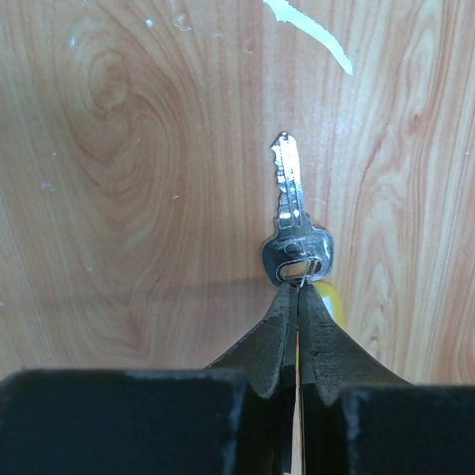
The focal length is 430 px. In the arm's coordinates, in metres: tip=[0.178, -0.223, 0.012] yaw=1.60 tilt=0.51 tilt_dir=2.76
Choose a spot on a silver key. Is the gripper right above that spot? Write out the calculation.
Silver key: at (296, 252)
Going straight down, the gripper lands at: (294, 282)
Error right in the picture ≈ -0.001 m
Error up in the picture ≈ 0.014 m
Picture right, in the arm's axes = (cos(yaw), sin(yaw)) = (cos(1.60), sin(1.60)) = (-0.029, 1.000)
Picture up, in the arm's axes = (-sin(yaw), cos(yaw)) = (-1.000, -0.029)
Move = error right × picture right + error up × picture up = -0.001 × (-0.029, 1.000) + 0.014 × (-1.000, -0.029) = (-0.014, -0.001) m
New position = tip + move = (0.178, -0.223) + (-0.014, -0.001) = (0.164, -0.224) m
Distance to move = √((-0.014)² + (-0.001)²) = 0.014 m
Lined up (within 0.02 m)? 0.014 < 0.02, so yes
